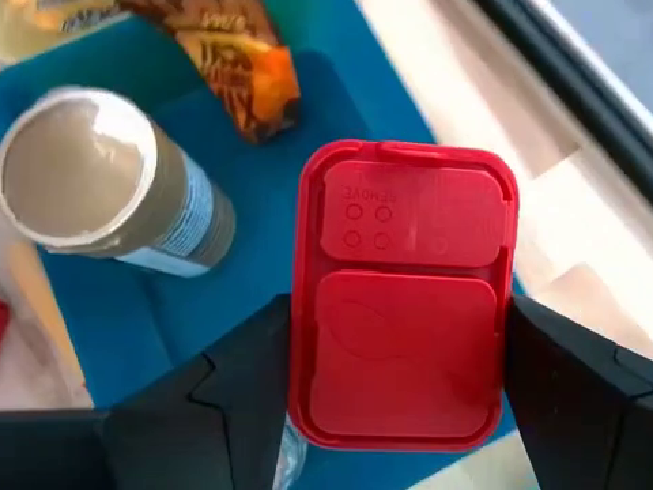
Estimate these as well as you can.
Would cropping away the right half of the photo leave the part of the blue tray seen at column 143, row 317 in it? Yes.
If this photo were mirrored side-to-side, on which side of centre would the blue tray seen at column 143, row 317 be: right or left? Right.
